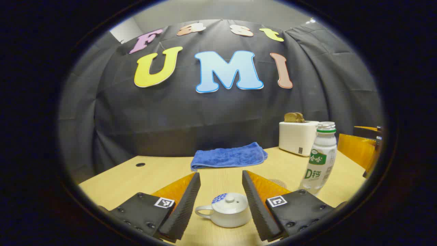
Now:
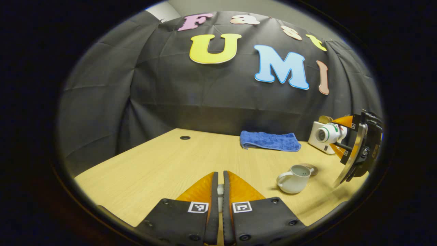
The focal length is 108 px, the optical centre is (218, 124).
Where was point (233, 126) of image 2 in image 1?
[188, 147]
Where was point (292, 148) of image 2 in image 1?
[254, 161]
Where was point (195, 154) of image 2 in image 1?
[141, 181]
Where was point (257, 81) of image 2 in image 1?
[200, 93]
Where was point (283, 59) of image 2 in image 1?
[228, 61]
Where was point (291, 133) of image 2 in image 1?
[253, 142]
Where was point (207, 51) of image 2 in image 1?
[149, 72]
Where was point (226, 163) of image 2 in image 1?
hidden
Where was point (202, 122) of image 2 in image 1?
[156, 146]
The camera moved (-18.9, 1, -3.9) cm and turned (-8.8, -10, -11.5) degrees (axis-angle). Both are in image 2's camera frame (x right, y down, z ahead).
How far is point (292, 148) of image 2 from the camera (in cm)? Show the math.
Match in image 1: (254, 161)
Lens distortion: too large to triangulate
Depth ≈ 46.5 cm
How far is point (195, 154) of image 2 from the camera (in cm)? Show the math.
Match in image 1: (141, 181)
Lens distortion: too large to triangulate
Depth ≈ 40.3 cm
